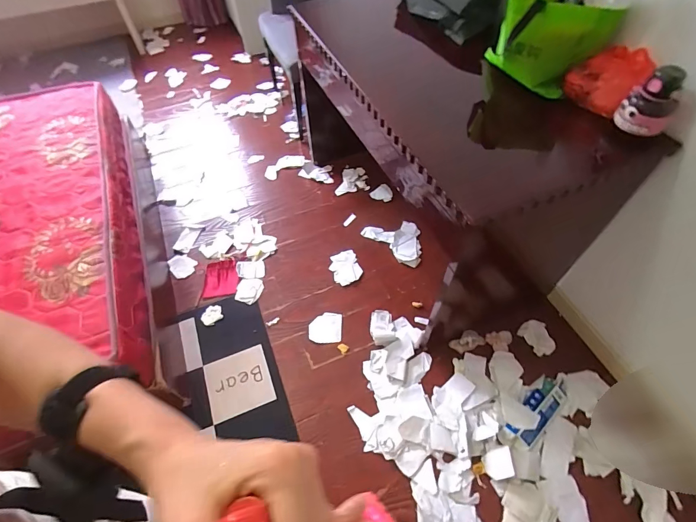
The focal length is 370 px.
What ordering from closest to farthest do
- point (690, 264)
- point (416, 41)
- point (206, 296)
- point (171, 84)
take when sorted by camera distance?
point (690, 264) → point (416, 41) → point (206, 296) → point (171, 84)

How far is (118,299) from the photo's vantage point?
1.05m

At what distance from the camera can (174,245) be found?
5.234ft

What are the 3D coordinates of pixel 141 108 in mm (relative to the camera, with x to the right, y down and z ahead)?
(-1161, -855, 2066)

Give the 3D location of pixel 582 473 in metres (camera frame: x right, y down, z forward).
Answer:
(0.692, 0.627, 1.085)

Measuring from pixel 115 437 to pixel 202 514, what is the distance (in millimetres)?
95

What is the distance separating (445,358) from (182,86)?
2110 millimetres

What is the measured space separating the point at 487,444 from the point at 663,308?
0.70 m

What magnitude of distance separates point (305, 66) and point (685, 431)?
2.16m

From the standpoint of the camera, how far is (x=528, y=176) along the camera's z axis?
116.4cm

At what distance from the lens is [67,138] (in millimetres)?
1375

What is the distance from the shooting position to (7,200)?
1.21 m

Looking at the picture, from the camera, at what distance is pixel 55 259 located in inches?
42.33

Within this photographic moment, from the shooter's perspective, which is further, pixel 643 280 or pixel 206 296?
pixel 206 296

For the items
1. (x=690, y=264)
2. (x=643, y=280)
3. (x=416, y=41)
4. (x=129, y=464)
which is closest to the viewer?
(x=129, y=464)

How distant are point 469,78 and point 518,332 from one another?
931mm

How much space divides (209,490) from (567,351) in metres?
1.40

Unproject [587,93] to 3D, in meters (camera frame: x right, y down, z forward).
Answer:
(0.599, -0.417, 0.918)

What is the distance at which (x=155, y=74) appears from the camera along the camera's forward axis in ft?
7.43

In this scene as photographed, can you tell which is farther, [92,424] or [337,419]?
[337,419]

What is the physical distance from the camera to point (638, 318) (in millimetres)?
1218

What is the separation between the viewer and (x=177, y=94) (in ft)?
7.05

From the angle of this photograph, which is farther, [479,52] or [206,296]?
[206,296]
